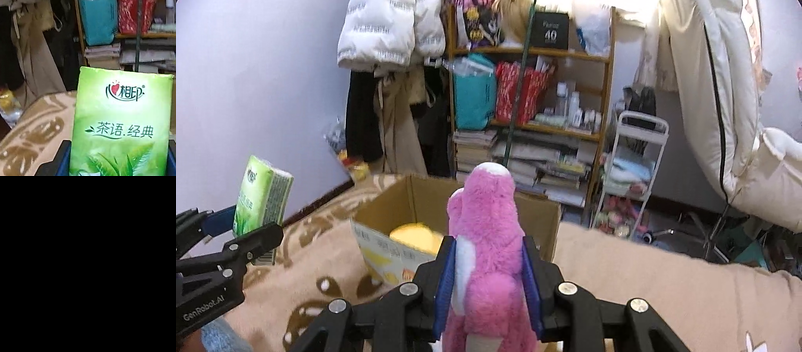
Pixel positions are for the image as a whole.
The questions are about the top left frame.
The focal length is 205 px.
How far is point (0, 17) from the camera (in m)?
0.806
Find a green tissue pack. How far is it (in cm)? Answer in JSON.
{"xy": [120, 135], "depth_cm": 10.0}
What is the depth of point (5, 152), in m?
0.390
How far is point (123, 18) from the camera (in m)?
0.983
